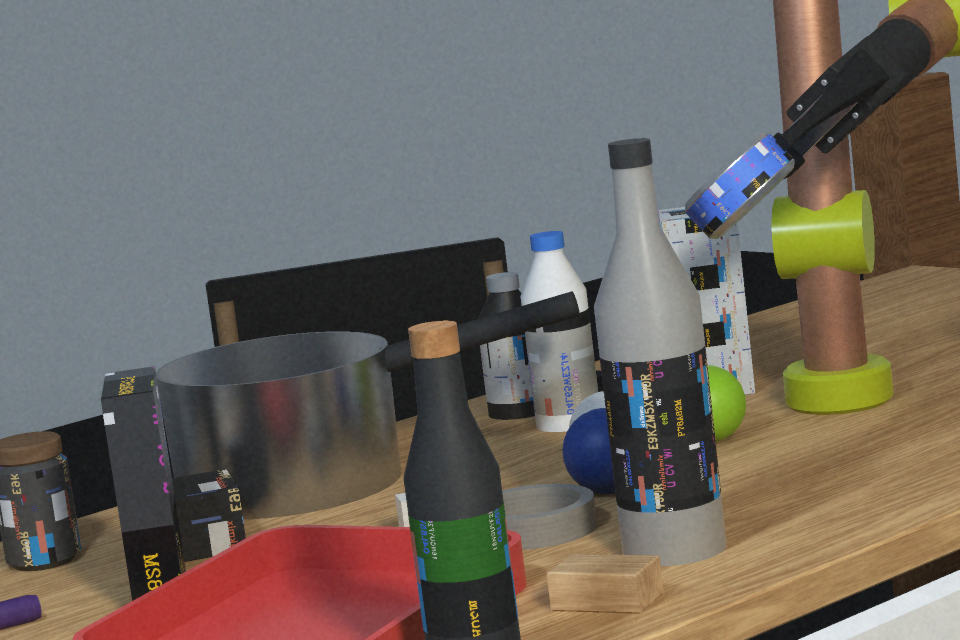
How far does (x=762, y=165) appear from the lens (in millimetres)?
1720

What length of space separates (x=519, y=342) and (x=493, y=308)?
40 mm

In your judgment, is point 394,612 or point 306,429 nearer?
point 394,612

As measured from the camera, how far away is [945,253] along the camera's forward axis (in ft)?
10.766

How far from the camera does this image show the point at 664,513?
5.547 ft

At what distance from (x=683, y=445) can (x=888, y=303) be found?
0.892 metres

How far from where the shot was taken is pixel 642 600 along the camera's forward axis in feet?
5.256

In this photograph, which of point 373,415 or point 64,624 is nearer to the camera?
point 64,624

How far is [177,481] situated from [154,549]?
0.615 ft

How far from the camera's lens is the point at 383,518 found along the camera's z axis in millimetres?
1920

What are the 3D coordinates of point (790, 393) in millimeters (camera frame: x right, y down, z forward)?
(274, 65, 2098)

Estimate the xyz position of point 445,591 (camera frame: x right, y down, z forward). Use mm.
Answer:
(-21, 167, 1465)

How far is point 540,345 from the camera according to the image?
212.6cm

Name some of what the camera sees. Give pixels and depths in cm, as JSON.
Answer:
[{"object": "jar", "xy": [36, 503], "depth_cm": 187.8}, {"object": "block", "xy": [605, 583], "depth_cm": 160.5}]

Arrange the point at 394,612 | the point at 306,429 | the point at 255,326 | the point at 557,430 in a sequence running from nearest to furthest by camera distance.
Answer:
the point at 394,612, the point at 306,429, the point at 557,430, the point at 255,326

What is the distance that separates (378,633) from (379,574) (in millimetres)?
243

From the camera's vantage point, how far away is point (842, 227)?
2048mm

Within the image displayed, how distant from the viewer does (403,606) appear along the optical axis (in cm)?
167.1
